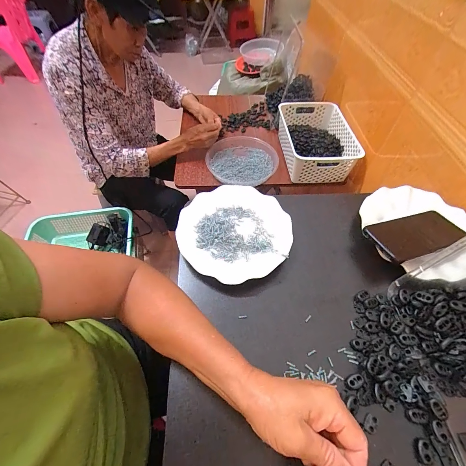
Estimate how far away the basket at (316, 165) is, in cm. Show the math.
Endpoints: (281, 148), (363, 148)
Actual span ≈ 27.4 cm
Apparent span = 363 - 281 = 82 px
Focal length ≈ 250 px
Depth = focal length * actual span / apparent span = 250 * 27.4 / 82 = 83.5 cm
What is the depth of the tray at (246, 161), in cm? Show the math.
Endpoints: (205, 161), (279, 161)
Actual span ≈ 25.3 cm
Apparent span = 279 - 205 = 74 px
Depth = focal length * actual span / apparent span = 250 * 25.3 / 74 = 85.5 cm
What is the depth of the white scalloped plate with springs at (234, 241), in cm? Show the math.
Endpoints: (175, 236), (293, 236)
Actual span ≈ 19.5 cm
Apparent span = 293 - 175 = 118 px
Depth = focal length * actual span / apparent span = 250 * 19.5 / 118 = 41.3 cm
